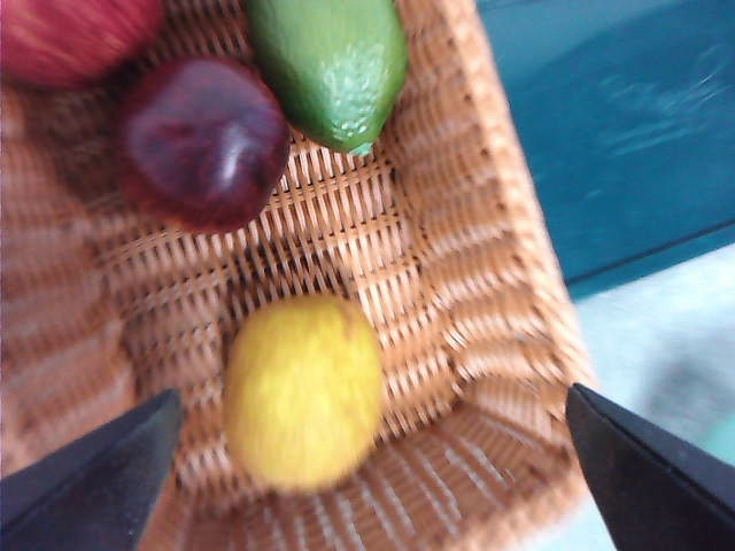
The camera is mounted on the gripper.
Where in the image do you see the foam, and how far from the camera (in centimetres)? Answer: Can't see any foam.
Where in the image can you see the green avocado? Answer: x=331, y=63
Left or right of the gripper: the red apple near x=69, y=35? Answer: Left.
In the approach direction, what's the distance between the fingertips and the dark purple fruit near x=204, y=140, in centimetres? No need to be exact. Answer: 6 cm.
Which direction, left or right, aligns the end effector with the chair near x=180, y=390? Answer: No chair in view.
